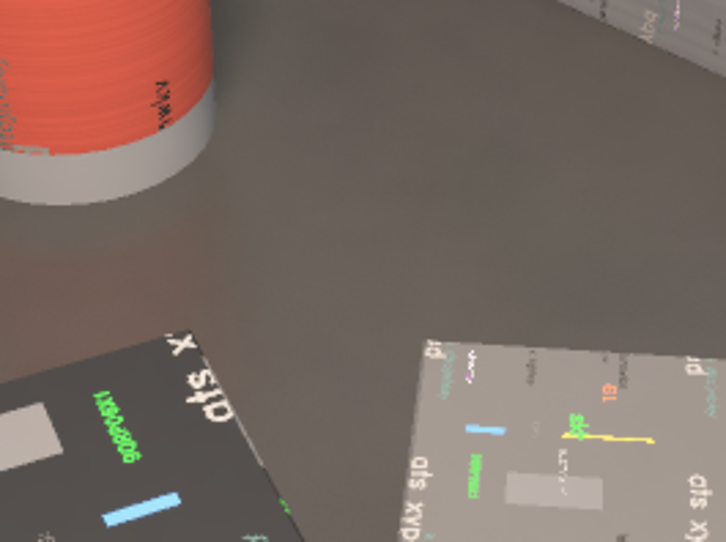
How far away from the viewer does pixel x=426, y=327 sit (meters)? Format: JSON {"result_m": 0.447}
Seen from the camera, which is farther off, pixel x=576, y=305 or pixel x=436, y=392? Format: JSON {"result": "pixel x=576, y=305"}
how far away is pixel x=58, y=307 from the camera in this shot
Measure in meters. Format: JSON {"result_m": 0.453}
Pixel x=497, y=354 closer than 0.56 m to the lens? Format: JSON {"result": true}
